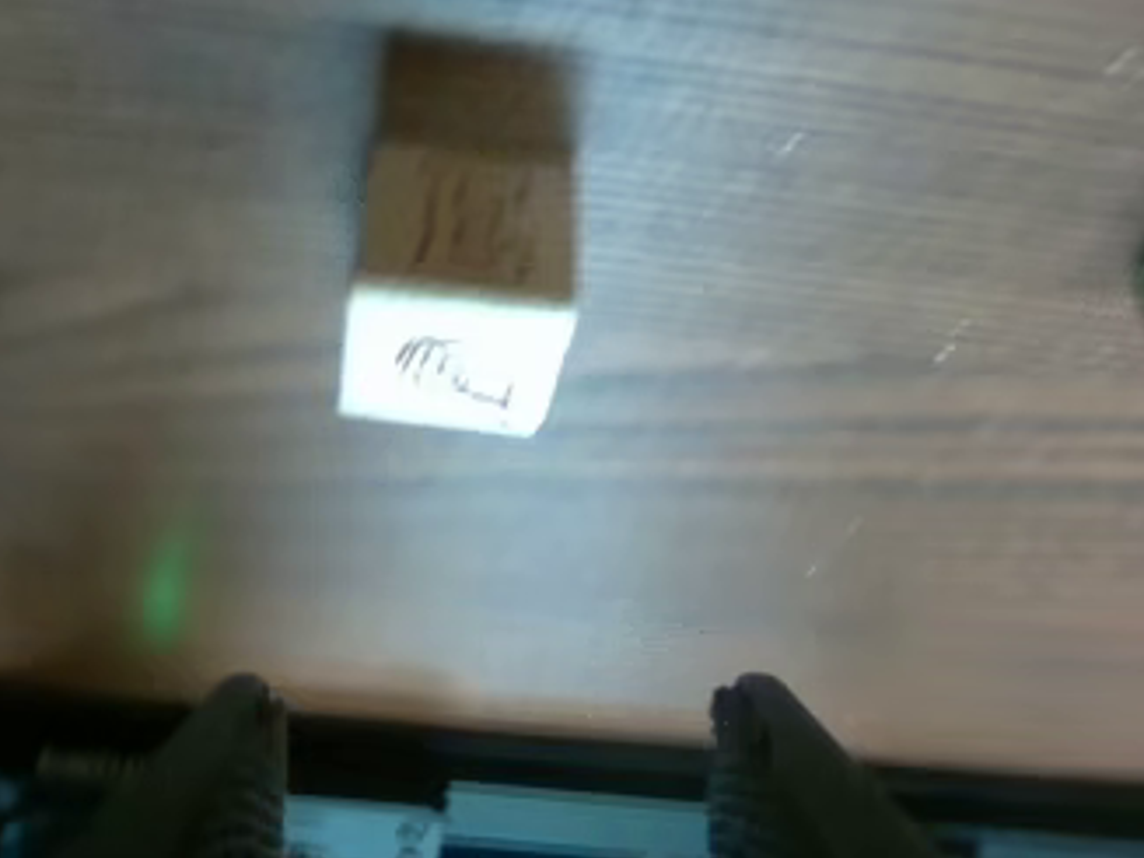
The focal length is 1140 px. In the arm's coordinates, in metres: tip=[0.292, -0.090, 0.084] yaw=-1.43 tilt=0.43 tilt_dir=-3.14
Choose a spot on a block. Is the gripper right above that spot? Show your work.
Block: at (460, 302)
Where the gripper would land: (525, 59)
Error right in the picture ≈ -0.007 m
Error up in the picture ≈ -0.018 m
Picture right, in the arm's axes = (cos(yaw), sin(yaw)) = (cos(-1.43), sin(-1.43)) = (0.140, -0.990)
Picture up, in the arm's axes = (-sin(yaw), cos(yaw)) = (0.990, 0.140)
Move = error right · picture right + error up · picture up = -0.007 · (0.140, -0.990) + (-0.018) · (0.990, 0.140) = (-0.019, 0.004) m
Target = tip + move = (0.292, -0.090) + (-0.019, 0.004) = (0.273, -0.086) m
Length of the move = √((-0.019)² + 0.004²) = 0.019 m
Lined up (within 0.02 m)? 0.019 < 0.02, so yes
